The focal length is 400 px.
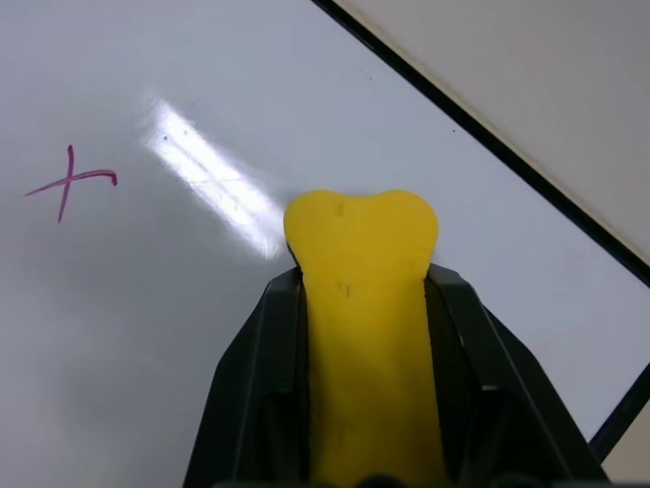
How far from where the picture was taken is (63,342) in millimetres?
109

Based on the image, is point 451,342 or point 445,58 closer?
point 451,342

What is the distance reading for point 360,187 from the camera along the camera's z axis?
0.12m

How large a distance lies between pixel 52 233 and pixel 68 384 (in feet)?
0.14

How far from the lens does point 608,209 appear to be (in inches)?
4.65

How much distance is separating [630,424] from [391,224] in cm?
8.6

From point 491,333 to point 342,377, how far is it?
0.03 m

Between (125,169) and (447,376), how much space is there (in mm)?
105

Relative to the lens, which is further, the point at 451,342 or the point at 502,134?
the point at 502,134

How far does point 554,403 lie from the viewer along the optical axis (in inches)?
2.41

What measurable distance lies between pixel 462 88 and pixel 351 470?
110mm

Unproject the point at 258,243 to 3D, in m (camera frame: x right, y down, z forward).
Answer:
(-0.018, 0.000, 0.117)

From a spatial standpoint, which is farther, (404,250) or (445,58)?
(445,58)

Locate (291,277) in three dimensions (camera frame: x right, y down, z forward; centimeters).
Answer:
(-0.6, 0.7, 8.9)

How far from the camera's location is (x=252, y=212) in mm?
118

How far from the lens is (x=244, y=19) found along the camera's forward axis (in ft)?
0.42

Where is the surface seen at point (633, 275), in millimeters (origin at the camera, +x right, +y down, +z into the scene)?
(91, 9, 115)

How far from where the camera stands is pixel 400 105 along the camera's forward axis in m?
0.12

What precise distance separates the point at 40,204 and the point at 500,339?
126mm

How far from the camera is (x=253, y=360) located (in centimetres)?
6.5

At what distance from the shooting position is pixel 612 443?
105 millimetres
